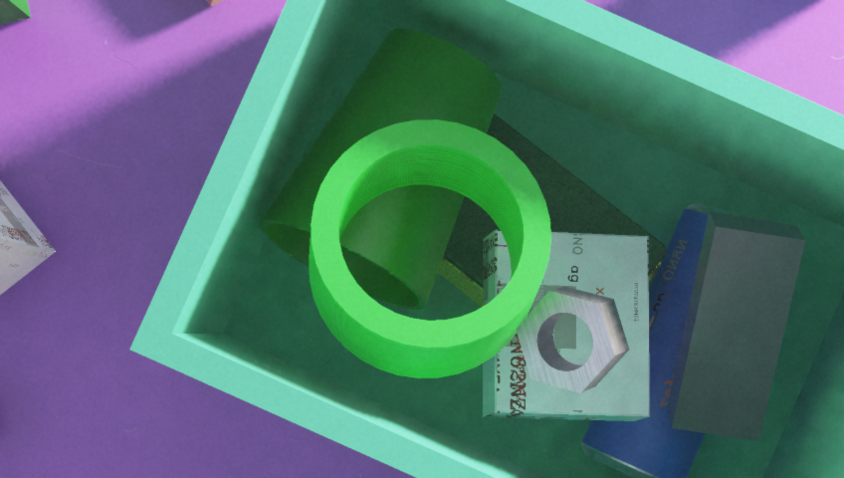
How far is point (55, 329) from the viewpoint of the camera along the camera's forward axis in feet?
3.44

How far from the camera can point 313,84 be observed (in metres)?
0.94

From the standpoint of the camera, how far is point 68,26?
105.4 centimetres

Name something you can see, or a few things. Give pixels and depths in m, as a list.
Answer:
- cup (397, 214): 0.910 m

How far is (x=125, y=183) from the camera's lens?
105.1 cm

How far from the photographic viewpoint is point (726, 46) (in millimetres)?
1054

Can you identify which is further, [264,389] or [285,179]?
[285,179]

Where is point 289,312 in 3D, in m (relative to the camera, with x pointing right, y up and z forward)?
(-0.066, -0.037, 1.045)

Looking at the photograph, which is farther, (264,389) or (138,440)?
(138,440)

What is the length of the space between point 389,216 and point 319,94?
0.366ft

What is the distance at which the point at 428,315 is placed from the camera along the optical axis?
3.428 ft

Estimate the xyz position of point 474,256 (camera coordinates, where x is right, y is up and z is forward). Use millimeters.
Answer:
(24, -8, 979)

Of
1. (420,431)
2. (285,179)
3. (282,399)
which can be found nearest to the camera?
(282,399)

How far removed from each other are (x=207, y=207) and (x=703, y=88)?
20.3 cm

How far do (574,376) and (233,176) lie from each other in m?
0.17

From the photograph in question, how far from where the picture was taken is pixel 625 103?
0.96m

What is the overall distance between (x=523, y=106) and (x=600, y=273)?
13.7cm

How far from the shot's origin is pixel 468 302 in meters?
1.04
